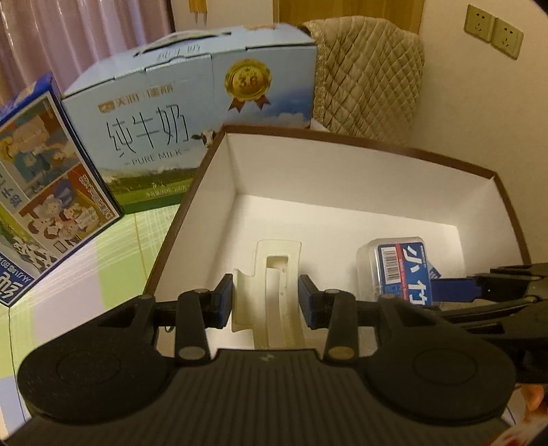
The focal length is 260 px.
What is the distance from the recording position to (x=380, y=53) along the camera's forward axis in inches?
17.01

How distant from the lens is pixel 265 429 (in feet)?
0.121

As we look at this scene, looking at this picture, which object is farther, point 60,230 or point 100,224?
point 100,224

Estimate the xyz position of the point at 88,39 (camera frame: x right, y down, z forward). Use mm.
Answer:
(-735, -730, 651)

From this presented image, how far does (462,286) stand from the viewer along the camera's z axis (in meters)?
0.146

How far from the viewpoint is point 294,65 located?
0.722 feet

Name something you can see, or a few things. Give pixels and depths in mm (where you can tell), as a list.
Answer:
- green checked cloth (102, 260): 293 mm
- smaller blue carton (44, 178)
- blue label (400, 271): 165 mm
- large blue milk carton (191, 113): 240 mm
- quilted beige cover (366, 75): 445 mm
- cream plastic holder (274, 284)

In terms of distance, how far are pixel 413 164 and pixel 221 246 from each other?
9.52 inches

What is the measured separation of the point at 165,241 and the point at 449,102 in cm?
79.3

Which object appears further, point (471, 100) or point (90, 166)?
point (471, 100)

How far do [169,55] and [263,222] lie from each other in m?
0.225

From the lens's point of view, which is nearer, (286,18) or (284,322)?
(284,322)

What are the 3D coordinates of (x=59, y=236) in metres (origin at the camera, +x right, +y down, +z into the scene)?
(-0.284, 0.025, 0.263)

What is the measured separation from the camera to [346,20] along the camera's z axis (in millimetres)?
357

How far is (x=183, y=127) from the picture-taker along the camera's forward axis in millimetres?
251

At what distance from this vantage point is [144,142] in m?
0.253

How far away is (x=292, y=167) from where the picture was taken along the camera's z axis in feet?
0.957
